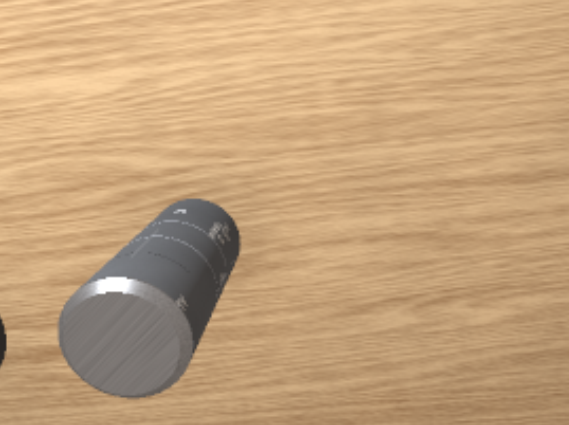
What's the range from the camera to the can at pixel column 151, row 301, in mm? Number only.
215
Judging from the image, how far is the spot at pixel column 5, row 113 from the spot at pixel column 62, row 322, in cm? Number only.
17
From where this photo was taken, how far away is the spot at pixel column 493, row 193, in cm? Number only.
33
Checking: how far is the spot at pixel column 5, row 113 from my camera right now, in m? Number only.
0.34
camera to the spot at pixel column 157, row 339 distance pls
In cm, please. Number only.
22
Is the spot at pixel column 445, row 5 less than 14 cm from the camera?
Nope.
